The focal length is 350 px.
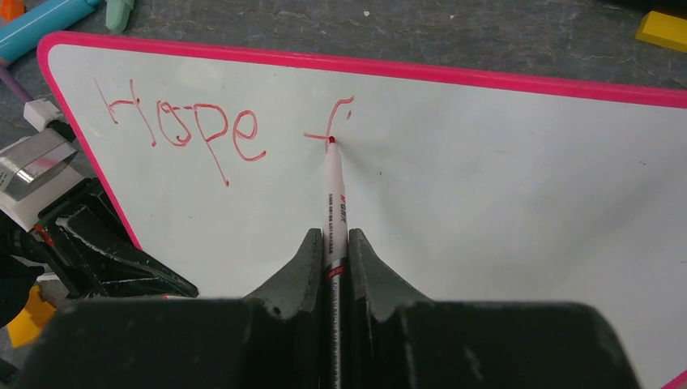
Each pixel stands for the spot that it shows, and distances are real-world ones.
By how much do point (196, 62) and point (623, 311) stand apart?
0.281m

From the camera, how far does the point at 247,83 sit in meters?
0.175

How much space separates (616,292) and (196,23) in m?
0.504

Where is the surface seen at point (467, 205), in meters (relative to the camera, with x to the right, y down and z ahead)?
(0.068, 0.005, 0.189)

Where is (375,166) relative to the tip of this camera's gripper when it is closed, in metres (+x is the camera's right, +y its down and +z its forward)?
(0.019, -0.033, 0.038)

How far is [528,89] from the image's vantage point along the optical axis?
0.471 feet

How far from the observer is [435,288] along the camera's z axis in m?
0.238

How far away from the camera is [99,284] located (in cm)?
30.3

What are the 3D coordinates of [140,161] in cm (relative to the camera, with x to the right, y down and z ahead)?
(-13.4, -2.3, 23.2)

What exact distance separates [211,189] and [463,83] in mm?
166

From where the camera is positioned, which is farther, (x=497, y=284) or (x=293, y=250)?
(x=293, y=250)

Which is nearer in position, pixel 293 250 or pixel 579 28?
pixel 293 250

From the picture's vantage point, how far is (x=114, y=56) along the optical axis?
0.607ft

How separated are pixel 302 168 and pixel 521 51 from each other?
1.040 ft

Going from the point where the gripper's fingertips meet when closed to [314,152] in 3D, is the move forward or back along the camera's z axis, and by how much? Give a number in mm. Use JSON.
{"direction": "forward", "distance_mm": 42}

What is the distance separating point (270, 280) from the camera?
0.091m

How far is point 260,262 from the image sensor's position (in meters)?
0.270

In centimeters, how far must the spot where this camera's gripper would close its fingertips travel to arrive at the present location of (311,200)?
6.9

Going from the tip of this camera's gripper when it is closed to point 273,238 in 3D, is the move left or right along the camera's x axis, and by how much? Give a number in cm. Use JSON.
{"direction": "left", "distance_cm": 4.7}

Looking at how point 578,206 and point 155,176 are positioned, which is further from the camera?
point 155,176

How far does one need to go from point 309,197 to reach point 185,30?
36.1cm

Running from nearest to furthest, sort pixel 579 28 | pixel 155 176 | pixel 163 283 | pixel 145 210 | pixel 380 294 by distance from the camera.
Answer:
1. pixel 380 294
2. pixel 155 176
3. pixel 145 210
4. pixel 163 283
5. pixel 579 28

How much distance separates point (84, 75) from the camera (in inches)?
7.82

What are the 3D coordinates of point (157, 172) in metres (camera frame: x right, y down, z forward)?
(-0.124, -0.016, 0.234)

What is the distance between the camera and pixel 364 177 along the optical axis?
0.194 m

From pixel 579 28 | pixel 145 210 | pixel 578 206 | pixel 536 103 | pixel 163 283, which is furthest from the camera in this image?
pixel 579 28

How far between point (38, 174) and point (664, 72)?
1.834ft
